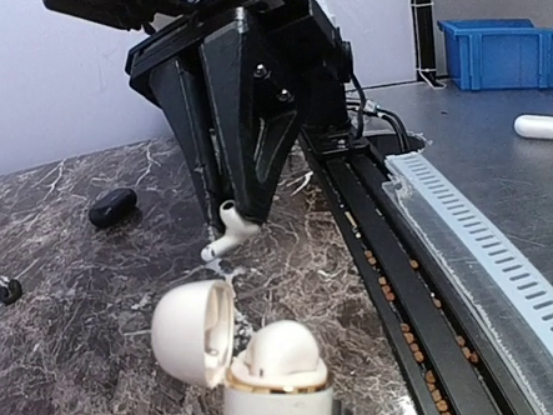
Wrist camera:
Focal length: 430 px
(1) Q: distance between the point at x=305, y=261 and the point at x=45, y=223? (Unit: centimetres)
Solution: It's about 34.3 centimetres.
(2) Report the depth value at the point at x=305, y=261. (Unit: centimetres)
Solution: Maybe 34.1 centimetres.
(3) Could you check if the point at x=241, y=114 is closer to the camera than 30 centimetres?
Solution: yes
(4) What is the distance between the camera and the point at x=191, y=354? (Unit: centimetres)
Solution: Its depth is about 9.9 centimetres.
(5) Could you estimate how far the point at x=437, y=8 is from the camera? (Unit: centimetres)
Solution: Estimated at 89.7 centimetres.
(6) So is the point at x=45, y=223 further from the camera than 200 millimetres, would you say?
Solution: yes
